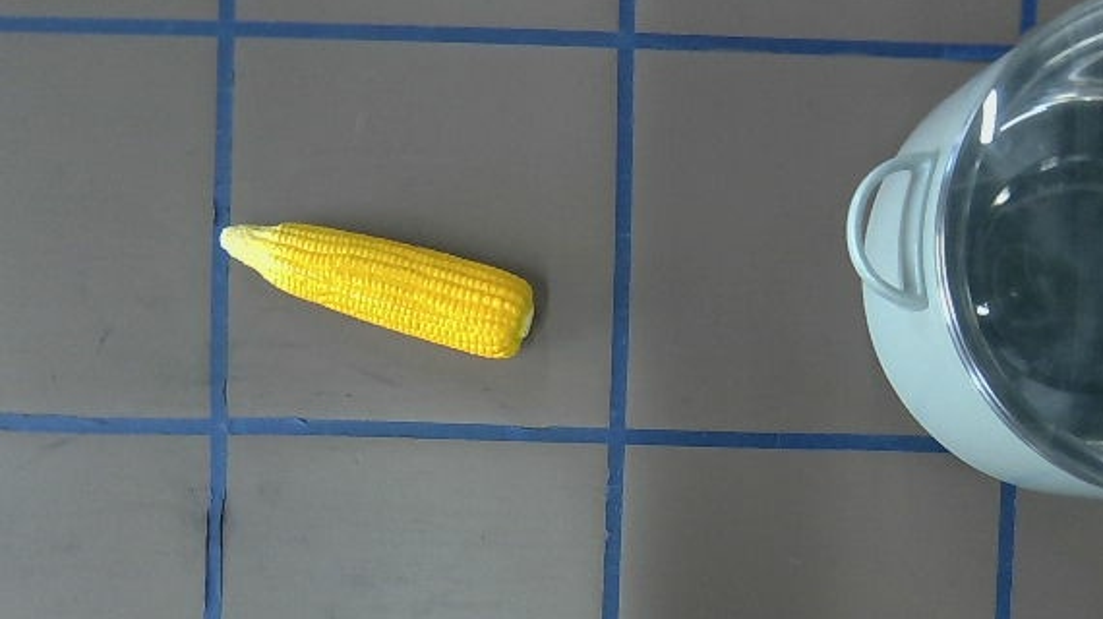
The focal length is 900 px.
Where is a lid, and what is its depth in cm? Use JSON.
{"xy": [1090, 209], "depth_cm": 49.7}
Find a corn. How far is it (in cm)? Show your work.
Pixel: (449, 300)
Endpoints: (221, 234), (531, 324)
Apparent span = √((531 − 221)² + (324 − 234)²) = 323 px
Actual span ≈ 18.5 cm
Depth = focal length × actual span ÷ apparent span = 900 × 18.5 ÷ 323 = 51.5 cm
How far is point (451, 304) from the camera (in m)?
0.492
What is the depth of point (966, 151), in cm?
40.4
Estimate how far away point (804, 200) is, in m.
0.538
